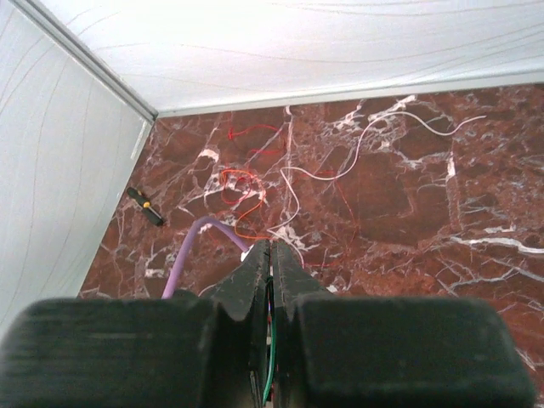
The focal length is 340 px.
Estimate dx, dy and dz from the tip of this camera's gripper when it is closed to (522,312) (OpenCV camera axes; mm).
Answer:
(311, 112, 257)

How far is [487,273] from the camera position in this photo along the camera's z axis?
0.439 m

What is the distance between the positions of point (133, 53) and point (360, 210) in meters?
0.610

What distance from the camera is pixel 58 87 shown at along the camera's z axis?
739mm

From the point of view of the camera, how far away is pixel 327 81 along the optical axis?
0.669 m

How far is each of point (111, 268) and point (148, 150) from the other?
31.2 centimetres

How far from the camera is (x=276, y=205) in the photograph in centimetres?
62.7

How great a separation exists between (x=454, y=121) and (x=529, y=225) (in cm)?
20.2

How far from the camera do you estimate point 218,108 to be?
82.1 cm

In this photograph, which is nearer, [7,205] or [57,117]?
[7,205]

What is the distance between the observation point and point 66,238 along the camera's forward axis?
2.538ft

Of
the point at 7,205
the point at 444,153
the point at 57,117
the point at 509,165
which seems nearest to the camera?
the point at 509,165

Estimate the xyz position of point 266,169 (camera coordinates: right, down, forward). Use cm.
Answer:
(-1.5, -7.5, 67.4)

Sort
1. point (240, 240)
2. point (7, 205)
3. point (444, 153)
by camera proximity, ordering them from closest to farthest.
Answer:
point (444, 153), point (240, 240), point (7, 205)

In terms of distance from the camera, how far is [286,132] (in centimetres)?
69.4

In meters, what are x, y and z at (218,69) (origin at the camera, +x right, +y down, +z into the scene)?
(-0.121, -0.298, 0.719)

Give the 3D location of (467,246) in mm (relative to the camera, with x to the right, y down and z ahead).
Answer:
(270, 56, 463)

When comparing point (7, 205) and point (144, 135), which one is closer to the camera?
point (7, 205)

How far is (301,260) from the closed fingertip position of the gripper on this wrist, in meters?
0.419

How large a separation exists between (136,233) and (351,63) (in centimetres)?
57.8

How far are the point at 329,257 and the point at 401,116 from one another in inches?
11.26

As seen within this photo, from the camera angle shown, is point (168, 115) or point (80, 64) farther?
point (168, 115)

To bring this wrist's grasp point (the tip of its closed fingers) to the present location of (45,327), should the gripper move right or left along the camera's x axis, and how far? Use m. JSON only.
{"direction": "left", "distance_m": 0.017}

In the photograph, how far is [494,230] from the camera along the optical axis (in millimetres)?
457

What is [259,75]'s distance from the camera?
0.703 m

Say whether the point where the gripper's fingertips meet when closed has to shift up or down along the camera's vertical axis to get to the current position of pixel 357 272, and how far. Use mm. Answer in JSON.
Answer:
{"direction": "down", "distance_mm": 83}

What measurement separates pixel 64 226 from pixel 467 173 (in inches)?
32.70
